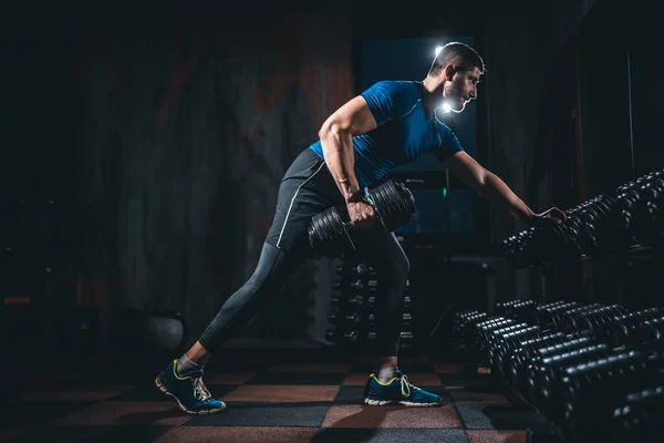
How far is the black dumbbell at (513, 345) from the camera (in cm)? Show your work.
Edges: (536, 325), (496, 374)
Actual size ≈ 17.6 cm
Apparent size = √((536 - 496)² + (374 - 325)²) = 63 px
Focal length ≈ 600 px
Depth = focal length × actual size / apparent size = 600 × 17.6 / 63 = 167.6 cm
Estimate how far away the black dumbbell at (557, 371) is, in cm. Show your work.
Edges: (605, 345), (545, 416)
Actual size ≈ 17.4 cm
Apparent size = √((605 - 545)² + (416 - 345)²) = 93 px
Depth = focal length × actual size / apparent size = 600 × 17.4 / 93 = 112.3 cm
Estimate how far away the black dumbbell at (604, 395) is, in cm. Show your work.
Edges: (562, 384), (663, 383)
Actual size ≈ 17.7 cm
Apparent size = √((663 - 562)² + (384 - 383)²) = 101 px
Depth = focal length × actual size / apparent size = 600 × 17.7 / 101 = 105.1 cm
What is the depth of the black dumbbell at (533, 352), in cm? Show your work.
Edges: (565, 333), (513, 388)
Actual size ≈ 17.9 cm
Apparent size = √((565 - 513)² + (388 - 333)²) = 76 px
Depth = focal length × actual size / apparent size = 600 × 17.9 / 76 = 141.3 cm
